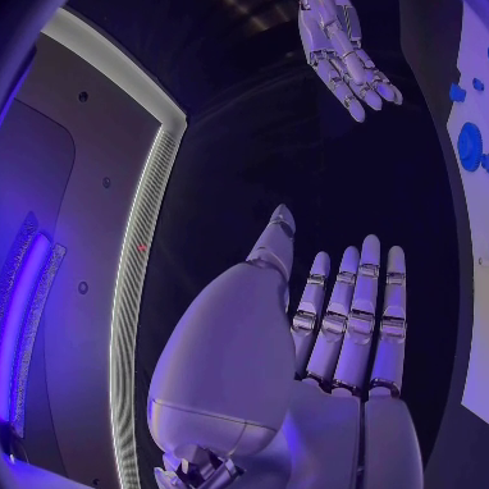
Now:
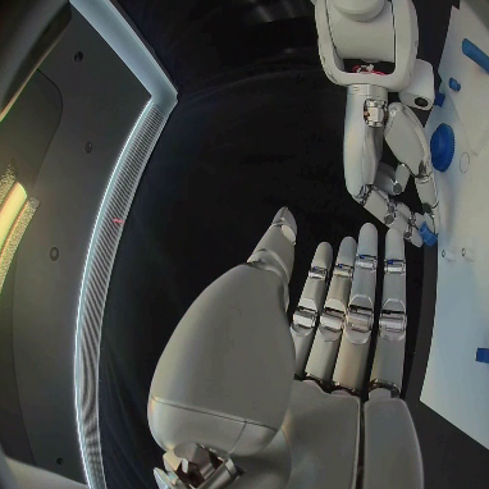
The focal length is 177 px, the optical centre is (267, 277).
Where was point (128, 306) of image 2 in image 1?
[161, 331]
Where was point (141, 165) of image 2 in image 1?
[159, 192]
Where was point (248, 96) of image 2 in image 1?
[258, 108]
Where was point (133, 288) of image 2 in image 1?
[165, 313]
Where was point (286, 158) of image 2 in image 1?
[305, 167]
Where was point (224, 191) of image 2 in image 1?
[247, 209]
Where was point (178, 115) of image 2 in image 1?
[190, 138]
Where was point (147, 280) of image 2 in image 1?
[178, 305]
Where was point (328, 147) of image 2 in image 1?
[346, 150]
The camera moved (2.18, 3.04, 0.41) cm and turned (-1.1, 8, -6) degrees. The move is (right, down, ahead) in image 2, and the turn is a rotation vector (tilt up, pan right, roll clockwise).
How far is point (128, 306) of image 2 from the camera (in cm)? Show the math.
Same point in image 1: (161, 331)
Lens distortion: too large to triangulate
Depth: about 79.0 cm
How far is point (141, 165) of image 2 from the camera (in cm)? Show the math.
Same point in image 1: (159, 192)
Lens distortion: too large to triangulate
Depth: about 109.2 cm
